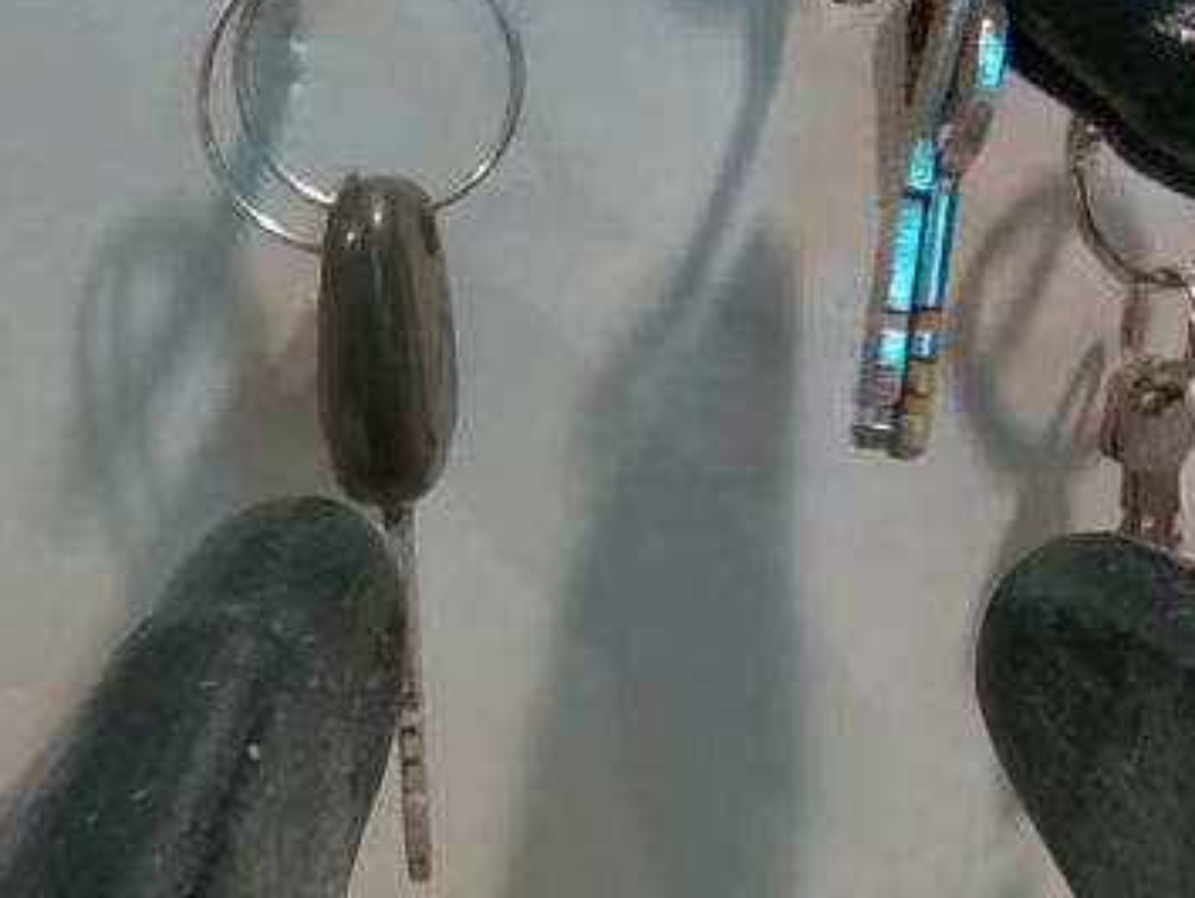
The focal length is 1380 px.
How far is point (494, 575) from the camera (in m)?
0.18
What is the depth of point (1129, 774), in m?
0.08
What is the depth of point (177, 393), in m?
0.15
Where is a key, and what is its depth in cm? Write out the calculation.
Pixel: (1149, 423)
Edges: (1101, 444), (1184, 458)
Span in pixels = √((1184 - 1101)² + (458 - 444)²) = 84 px
Real span ≈ 1.3 cm
Depth = focal length · real span / span in pixels = 1380 · 1.3 / 84 = 21.4 cm
